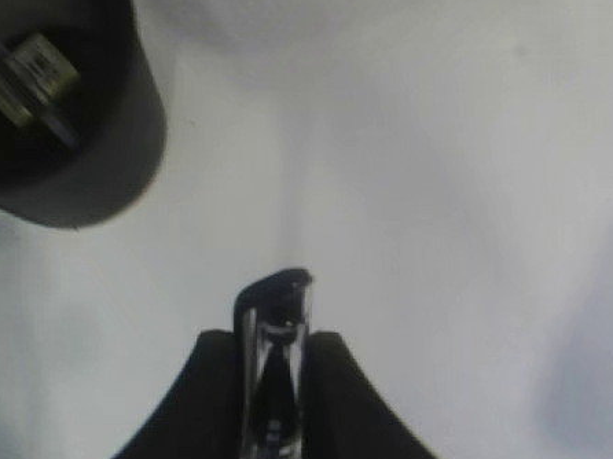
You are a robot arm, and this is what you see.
How far is the spot at [199, 199] from where the picture was taken?
Options: 12.9 cm | 26.8 cm
26.8 cm

Along the viewing direction, how far away is the black pen at [274, 371]?
Options: 10.8 cm | 6.3 cm
10.8 cm

Going by depth from the camera, is the holder at [114, 90] the nearer one relative to the spot at [84, 208]?
Options: No | Yes
Yes

Measure the straight-line distance from the spot at [84, 208] to the spot at [190, 103].
Options: 6.8 cm | 31.9 cm | 3.1 cm | 14.7 cm
6.8 cm

Give me the depth of the spot at [105, 0].
Options: 32.2 cm | 9.3 cm | 17.3 cm
17.3 cm

Could you check if the spot at [190, 103] is closer to the camera than 46 cm?
Options: No | Yes
Yes

Camera distance of the spot at [136, 419]?
Options: 25.7 cm | 88.9 cm | 47.8 cm | 13.8 cm
25.7 cm

